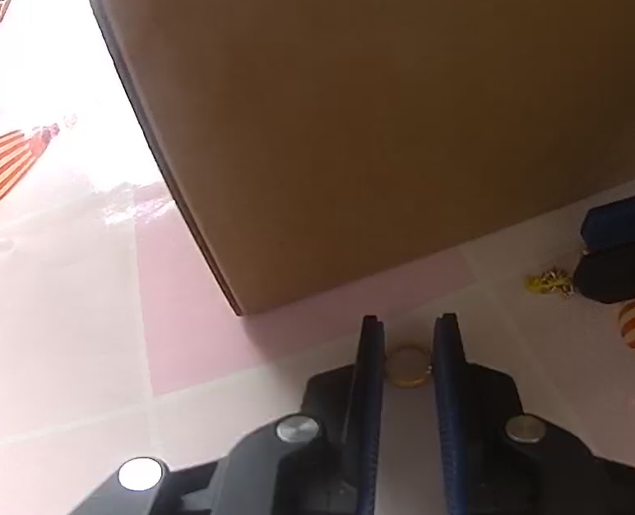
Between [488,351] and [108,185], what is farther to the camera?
[108,185]

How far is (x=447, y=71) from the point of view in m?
0.092

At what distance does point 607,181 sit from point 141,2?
143mm

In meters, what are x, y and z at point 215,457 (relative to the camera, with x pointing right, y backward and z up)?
(-0.027, -0.119, -0.050)

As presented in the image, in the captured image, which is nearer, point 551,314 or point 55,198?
point 551,314

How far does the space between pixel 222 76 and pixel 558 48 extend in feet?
0.230

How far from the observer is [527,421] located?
7.9cm

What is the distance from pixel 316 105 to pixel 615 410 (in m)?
0.101

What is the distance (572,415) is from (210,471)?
0.278 ft

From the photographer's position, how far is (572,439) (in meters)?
0.073

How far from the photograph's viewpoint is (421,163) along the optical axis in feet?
0.365

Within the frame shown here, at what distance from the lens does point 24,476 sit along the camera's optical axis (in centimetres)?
12.0

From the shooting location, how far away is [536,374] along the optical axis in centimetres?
11.7

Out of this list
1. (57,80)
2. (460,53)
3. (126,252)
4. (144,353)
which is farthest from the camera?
(57,80)

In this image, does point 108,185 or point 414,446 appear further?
point 108,185

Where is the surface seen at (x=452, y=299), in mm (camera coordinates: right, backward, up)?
(37, -135, -12)

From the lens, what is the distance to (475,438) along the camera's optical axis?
0.264 feet

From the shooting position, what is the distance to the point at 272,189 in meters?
0.106

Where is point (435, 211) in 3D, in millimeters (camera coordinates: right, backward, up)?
(30, -127, 12)

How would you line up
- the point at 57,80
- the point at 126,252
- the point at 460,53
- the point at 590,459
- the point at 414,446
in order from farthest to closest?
the point at 57,80, the point at 126,252, the point at 414,446, the point at 460,53, the point at 590,459

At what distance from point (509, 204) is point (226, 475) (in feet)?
0.343

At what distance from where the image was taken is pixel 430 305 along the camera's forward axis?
0.442 feet

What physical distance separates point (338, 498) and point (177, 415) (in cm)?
6.6
